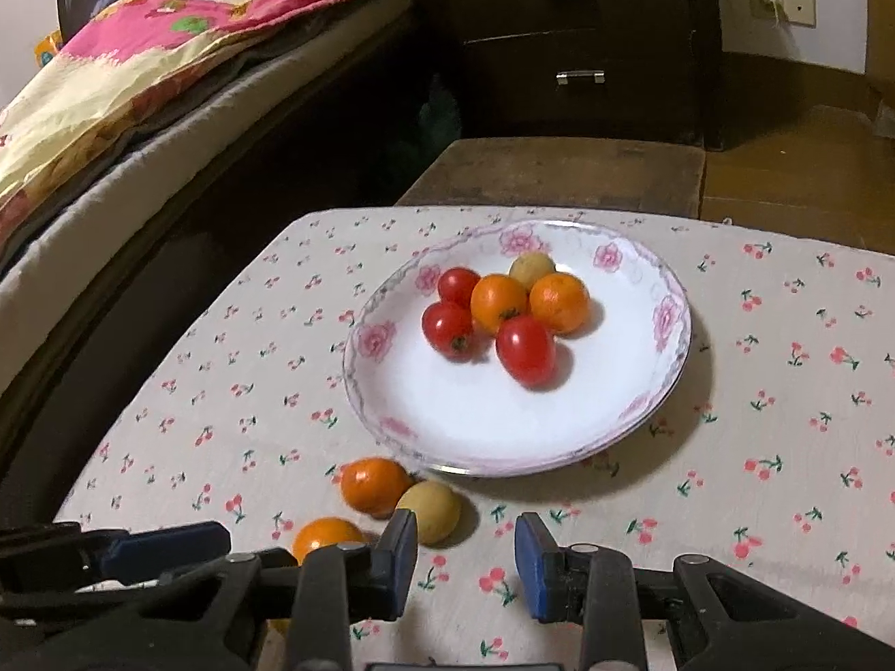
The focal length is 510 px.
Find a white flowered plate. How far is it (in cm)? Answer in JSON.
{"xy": [449, 415], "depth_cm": 27.1}
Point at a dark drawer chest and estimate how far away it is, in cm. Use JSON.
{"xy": [559, 31], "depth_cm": 75.0}
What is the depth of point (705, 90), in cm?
75.1
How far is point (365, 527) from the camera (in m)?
0.25
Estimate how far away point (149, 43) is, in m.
0.52
